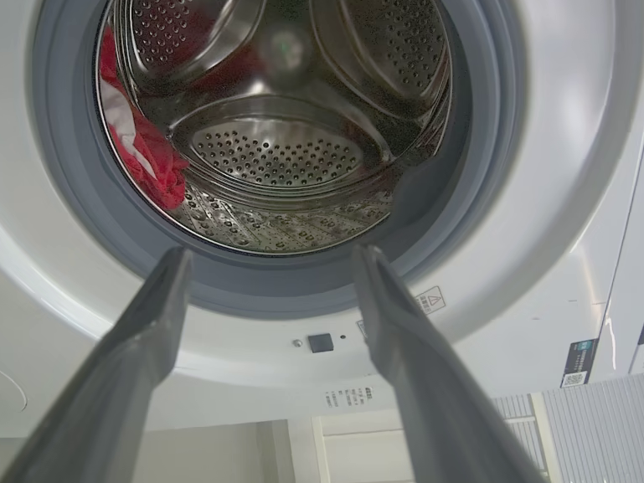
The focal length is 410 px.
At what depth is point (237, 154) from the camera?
70.5 cm

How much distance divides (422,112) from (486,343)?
1.298 ft

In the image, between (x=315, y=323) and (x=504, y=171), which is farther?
(x=315, y=323)

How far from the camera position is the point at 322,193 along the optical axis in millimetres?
752

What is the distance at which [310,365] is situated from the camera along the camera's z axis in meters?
0.432

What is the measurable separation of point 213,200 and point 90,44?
42.6cm

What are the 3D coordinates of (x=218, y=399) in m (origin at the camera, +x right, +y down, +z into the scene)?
(-0.112, 0.171, 0.439)

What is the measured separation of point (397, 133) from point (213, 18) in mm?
336

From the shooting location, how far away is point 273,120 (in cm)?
67.4

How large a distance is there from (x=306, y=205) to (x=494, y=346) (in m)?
0.418

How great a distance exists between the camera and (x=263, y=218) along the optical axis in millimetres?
705

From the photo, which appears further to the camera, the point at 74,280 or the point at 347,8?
the point at 347,8

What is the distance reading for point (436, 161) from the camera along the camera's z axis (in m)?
0.368

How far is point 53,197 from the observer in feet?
1.054

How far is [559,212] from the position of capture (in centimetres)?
33.4

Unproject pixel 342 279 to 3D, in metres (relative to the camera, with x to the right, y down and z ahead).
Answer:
(0.017, 0.035, 0.387)

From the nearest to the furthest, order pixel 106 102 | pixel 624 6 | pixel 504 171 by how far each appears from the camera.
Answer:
1. pixel 624 6
2. pixel 504 171
3. pixel 106 102
